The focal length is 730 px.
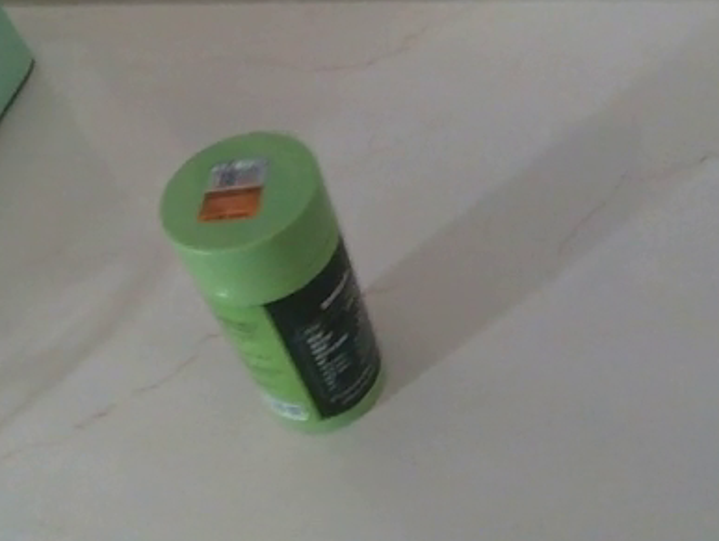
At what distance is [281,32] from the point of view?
1.545 feet

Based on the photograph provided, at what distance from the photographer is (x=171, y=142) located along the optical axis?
0.42 m

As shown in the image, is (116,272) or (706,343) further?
(116,272)

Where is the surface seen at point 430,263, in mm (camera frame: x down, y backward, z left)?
(-3, -322, -30)

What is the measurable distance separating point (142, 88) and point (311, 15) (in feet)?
0.38

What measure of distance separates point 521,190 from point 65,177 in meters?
0.26

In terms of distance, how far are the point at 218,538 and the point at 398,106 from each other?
0.793ft

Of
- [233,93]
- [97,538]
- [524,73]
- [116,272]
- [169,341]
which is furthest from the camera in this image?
[233,93]

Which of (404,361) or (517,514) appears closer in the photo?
(517,514)

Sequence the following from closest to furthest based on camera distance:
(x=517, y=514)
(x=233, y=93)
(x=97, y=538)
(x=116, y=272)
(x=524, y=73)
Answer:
(x=517, y=514) < (x=97, y=538) < (x=116, y=272) < (x=524, y=73) < (x=233, y=93)

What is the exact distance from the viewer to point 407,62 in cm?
42.1

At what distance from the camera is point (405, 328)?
30.2cm

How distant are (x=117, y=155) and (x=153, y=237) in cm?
8.1

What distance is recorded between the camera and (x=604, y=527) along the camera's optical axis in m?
0.23

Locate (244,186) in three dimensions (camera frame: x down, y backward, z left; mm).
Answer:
(-24, -213, 34)

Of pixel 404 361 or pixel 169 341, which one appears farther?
pixel 169 341

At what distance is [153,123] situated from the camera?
0.44 m

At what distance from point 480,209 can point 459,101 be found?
0.08 meters

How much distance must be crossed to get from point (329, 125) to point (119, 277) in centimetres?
13.7

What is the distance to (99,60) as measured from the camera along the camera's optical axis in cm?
50.0

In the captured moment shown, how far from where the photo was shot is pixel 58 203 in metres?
0.41

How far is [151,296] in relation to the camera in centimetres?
34.3

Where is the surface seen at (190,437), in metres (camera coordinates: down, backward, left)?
(0.067, -0.288, 0.068)
